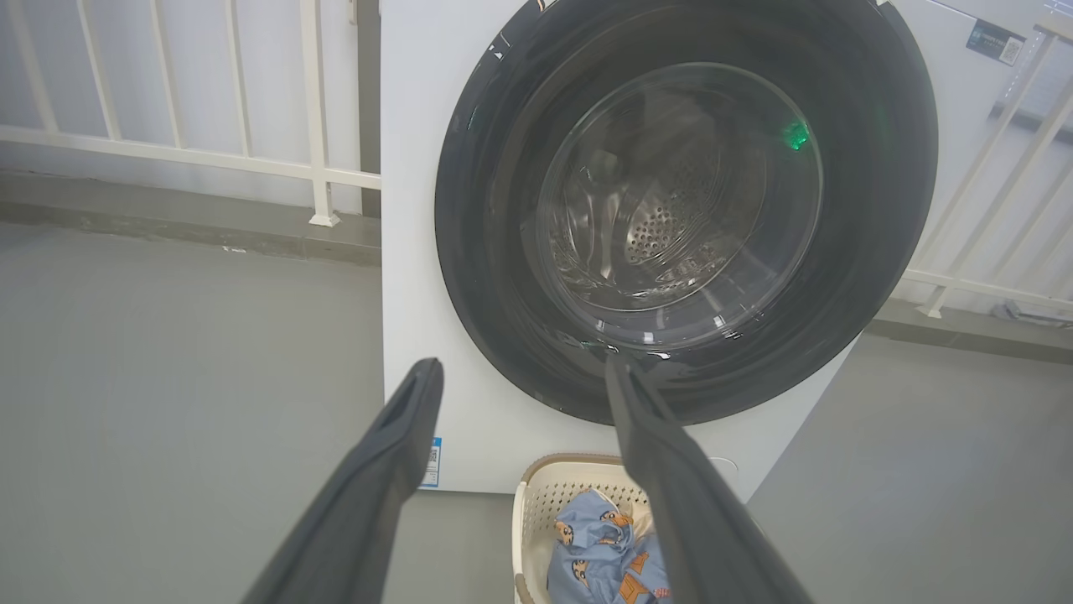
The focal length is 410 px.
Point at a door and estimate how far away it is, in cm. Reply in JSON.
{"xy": [504, 293], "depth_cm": 42.2}
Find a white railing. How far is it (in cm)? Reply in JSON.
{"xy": [167, 150], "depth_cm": 97.6}
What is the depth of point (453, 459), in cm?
56.5
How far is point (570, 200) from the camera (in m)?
0.43
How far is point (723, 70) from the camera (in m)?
0.36
